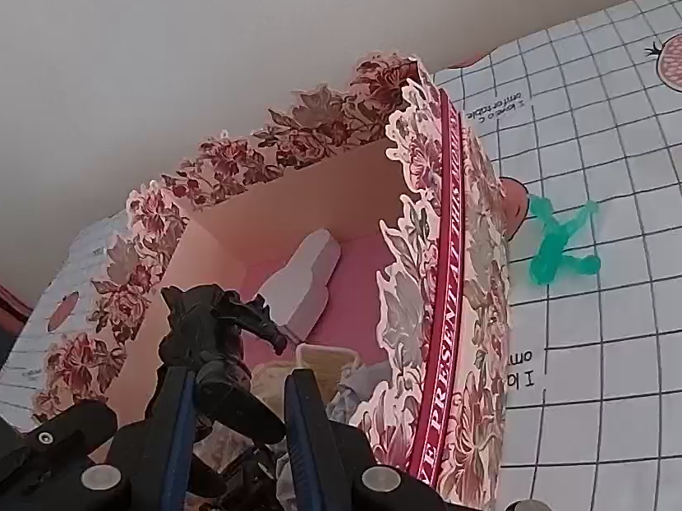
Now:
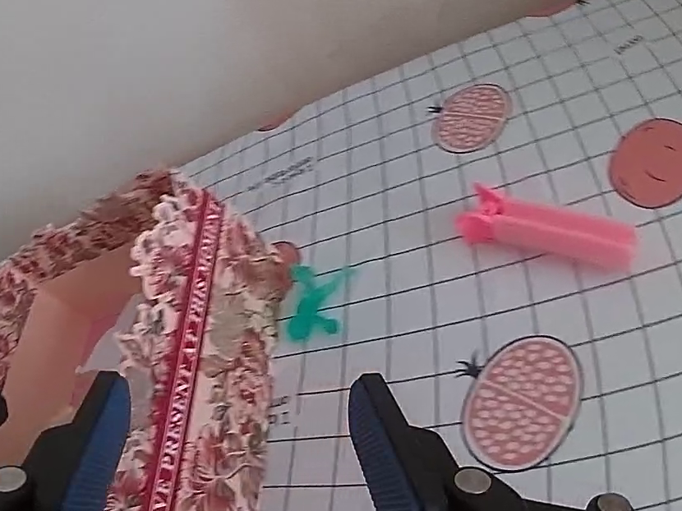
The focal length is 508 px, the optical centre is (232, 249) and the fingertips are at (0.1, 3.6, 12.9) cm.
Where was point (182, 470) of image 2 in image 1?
[448, 432]
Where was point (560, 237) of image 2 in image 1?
out of view
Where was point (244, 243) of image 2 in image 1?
[480, 162]
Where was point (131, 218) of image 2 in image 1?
[339, 123]
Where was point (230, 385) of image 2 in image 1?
[486, 326]
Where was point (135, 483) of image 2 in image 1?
[402, 447]
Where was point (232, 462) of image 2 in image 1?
[484, 429]
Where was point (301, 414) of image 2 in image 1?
[549, 373]
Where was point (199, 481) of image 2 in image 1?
[462, 450]
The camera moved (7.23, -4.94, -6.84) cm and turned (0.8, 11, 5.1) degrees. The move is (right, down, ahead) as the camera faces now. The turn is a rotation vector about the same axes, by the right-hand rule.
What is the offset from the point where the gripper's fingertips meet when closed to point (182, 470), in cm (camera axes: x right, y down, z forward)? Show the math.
In image 1: (448, 432)
Lens distortion: too large to triangulate
Depth by eye ≈ 22.9 cm
Right of the camera ≈ -2.5 cm
Down from the camera ≈ 10.7 cm
From the fingertips = (right, down, depth) - fingertips = (-2.5, 10.7, 22.9) - (0.1, 3.6, 12.9) = (-2.6, 7.1, 10.0) cm
Would closing now pinch that exact spot? no
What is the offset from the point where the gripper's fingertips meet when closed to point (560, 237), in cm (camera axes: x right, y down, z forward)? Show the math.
In image 1: out of view, so can't triangulate
Depth by eye ≈ 22.4 cm
Right of the camera ≈ 17.1 cm
Down from the camera ≈ -0.6 cm
From the fingertips = (right, down, depth) - fingertips = (17.1, -0.6, 22.4) - (0.1, 3.6, 12.9) = (17.0, -4.2, 9.5) cm
Would closing now pinch that exact spot? no
